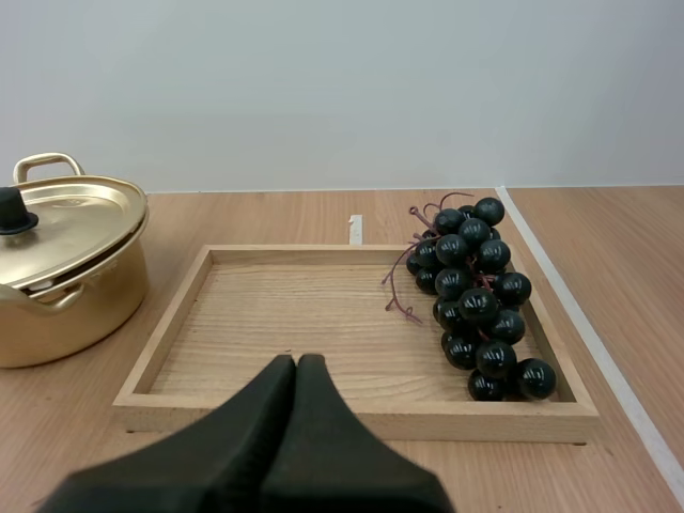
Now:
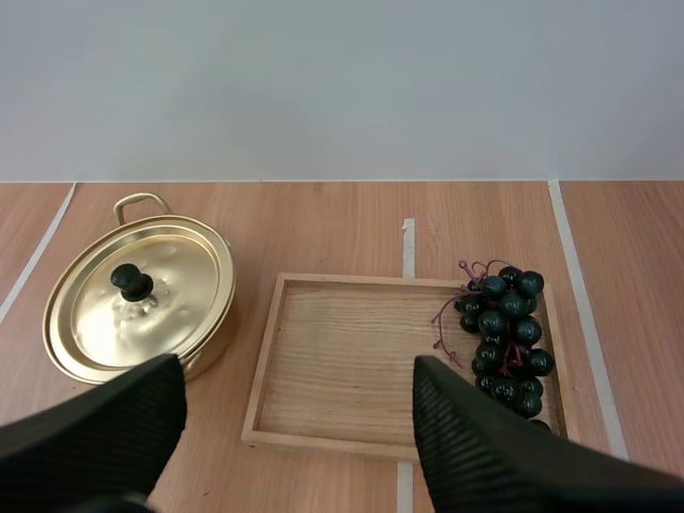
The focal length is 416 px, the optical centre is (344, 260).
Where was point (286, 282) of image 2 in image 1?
[212, 254]
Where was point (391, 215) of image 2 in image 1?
[337, 213]
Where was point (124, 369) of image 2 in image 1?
out of view
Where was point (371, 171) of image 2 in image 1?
[316, 178]
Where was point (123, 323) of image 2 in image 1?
out of view
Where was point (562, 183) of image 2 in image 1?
[509, 189]
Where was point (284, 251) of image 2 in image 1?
[215, 241]
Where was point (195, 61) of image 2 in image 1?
[140, 37]
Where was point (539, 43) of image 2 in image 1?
[467, 25]
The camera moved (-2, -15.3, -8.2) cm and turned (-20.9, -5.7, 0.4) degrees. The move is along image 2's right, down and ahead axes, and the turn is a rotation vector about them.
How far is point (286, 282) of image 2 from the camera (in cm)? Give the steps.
Match in image 1: (212, 254)
Lens distortion: small
Without the rotation = (212, 254) rotated by (20.9, 5.7, -0.4) degrees = (248, 97)
Parallax in y = 97 - 282 = -185 px
Pixels from centre = 97 - 260 = -163 px
Depth = (focal length * move down - pixels from centre * move ahead) / parallax = (416 * (-15.3) - (-163) * (-8.2)) / (-185) = (-6364.8 - 1336.6) / (-185) = -7701.4 / (-185) = 41.6 cm
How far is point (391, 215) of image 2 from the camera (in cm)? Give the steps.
Match in image 1: (337, 213)
Lens distortion: small
Without the rotation = (337, 213) rotated by (20.9, 5.7, -0.4) degrees = (380, 44)
Parallax in y = 44 - 215 = -171 px
Pixels from centre = 44 - 260 = -216 px
Depth = (focal length * move down - pixels from centre * move ahead) / parallax = (416 * (-15.3) - (-216) * (-8.2)) / (-171) = (-6364.8 - 1771.2) / (-171) = -8136 / (-171) = 47.6 cm
